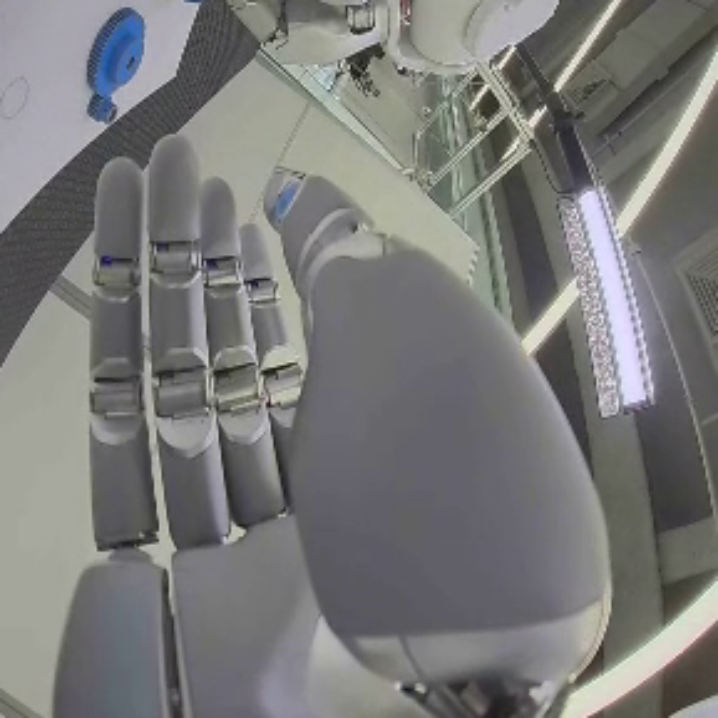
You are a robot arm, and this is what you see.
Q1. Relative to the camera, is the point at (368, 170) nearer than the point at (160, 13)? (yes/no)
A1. No

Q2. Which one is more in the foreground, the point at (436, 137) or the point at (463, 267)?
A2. The point at (463, 267)

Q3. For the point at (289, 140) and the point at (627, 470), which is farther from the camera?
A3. The point at (627, 470)

